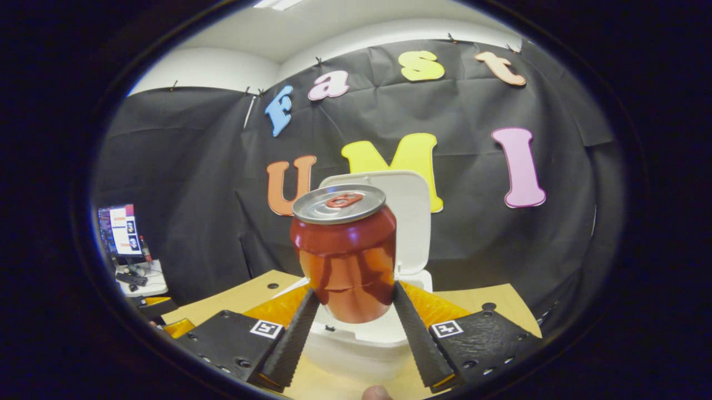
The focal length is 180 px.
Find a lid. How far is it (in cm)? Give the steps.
Pixel: (342, 203)
Opposite edges: (292, 209), (385, 198)
Apparent size = √((385 - 292)² + (209 - 198)²) = 94 px
Actual size ≈ 5.4 cm
Distance = focal length · actual size / apparent size = 180 · 5.4 / 94 = 10.3 cm
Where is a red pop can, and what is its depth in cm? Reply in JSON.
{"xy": [342, 232], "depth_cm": 8.4}
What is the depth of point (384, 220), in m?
0.094
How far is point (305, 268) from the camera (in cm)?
9.9
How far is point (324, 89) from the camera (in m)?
0.715
